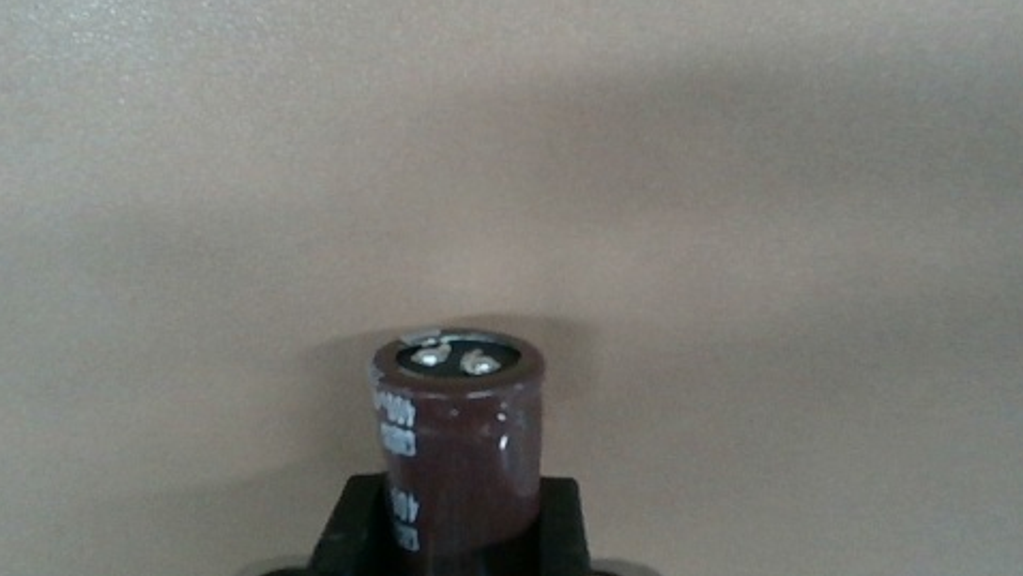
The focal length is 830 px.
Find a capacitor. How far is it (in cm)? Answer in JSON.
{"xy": [454, 390], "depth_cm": 12.6}
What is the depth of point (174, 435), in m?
0.17
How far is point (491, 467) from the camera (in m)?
0.13
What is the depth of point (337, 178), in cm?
16.1
